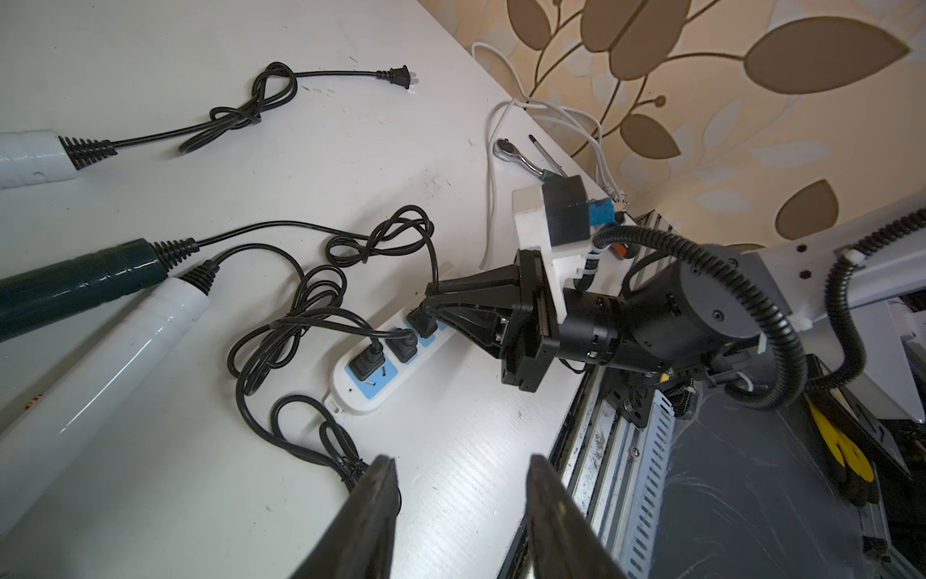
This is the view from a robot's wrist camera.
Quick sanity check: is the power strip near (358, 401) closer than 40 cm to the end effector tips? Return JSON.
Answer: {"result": true}
